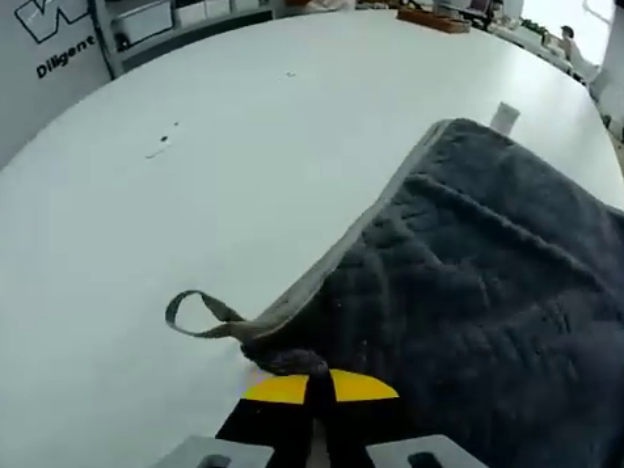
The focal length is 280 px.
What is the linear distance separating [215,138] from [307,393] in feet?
0.92

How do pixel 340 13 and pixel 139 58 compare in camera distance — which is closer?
pixel 340 13

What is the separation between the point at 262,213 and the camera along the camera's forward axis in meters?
0.21

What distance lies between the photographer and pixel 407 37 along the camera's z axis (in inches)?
24.71

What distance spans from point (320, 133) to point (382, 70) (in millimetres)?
249

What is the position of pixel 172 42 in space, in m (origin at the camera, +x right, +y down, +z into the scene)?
(-1.095, -1.528, 1.599)

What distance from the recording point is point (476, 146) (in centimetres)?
24.9

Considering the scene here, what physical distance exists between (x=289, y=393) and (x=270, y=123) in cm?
28.2

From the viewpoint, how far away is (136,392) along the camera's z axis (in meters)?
0.13

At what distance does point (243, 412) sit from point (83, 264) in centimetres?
22.8

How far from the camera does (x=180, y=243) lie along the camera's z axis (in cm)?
20.1

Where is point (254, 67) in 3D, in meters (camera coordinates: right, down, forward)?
(-0.104, -0.306, 0.436)

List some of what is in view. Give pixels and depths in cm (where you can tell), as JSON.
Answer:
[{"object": "small white tag", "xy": [505, 116]}, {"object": "dark grey quilted towel", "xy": [481, 290]}, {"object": "white table", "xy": [180, 173], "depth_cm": 25.3}]

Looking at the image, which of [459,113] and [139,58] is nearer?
[459,113]

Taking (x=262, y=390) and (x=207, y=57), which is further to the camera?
(x=207, y=57)

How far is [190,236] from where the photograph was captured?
0.20 meters

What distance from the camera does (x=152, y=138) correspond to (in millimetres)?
306

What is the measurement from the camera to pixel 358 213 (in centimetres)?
21.2
